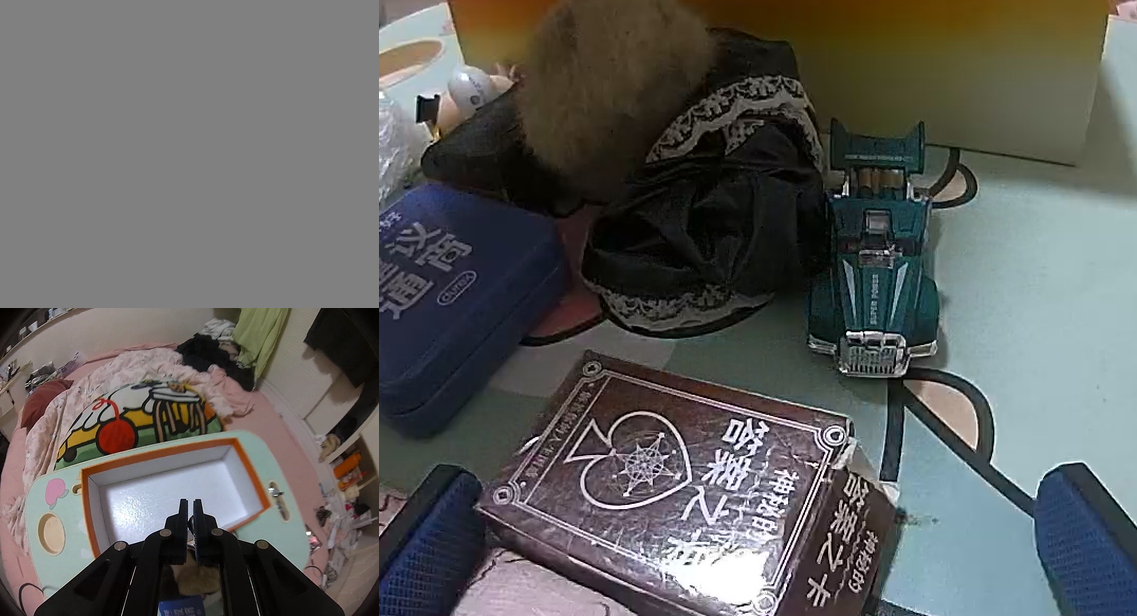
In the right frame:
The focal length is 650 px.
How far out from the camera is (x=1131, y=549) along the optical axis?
73 mm

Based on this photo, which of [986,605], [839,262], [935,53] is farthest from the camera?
[935,53]

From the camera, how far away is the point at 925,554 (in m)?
0.107

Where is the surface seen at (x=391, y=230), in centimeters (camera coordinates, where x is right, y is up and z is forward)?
(-10.1, 2.1, 15.7)

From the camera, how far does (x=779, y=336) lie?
0.490ft

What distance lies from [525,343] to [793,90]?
90 millimetres

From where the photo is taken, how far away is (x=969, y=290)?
0.155 metres

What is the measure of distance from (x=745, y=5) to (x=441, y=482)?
0.155 metres

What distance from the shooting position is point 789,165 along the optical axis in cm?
14.4

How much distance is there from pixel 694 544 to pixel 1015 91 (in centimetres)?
15.3

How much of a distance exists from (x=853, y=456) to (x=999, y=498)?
0.037m

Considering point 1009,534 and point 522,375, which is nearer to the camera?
point 1009,534

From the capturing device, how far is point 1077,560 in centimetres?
8.7

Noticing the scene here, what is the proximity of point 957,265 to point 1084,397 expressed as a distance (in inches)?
1.98

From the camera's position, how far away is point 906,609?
0.100 metres

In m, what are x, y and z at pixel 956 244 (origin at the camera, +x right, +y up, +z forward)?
(0.054, 0.017, 0.169)

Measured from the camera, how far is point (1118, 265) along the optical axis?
6.18 inches

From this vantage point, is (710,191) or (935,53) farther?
(935,53)

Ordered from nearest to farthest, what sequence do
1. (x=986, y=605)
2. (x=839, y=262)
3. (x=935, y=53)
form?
1. (x=986, y=605)
2. (x=839, y=262)
3. (x=935, y=53)

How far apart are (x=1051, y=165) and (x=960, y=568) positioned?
0.142 meters

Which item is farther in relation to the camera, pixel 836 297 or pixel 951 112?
pixel 951 112

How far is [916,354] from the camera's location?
0.440 feet

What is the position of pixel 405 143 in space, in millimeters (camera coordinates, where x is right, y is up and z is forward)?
(-131, 60, 208)
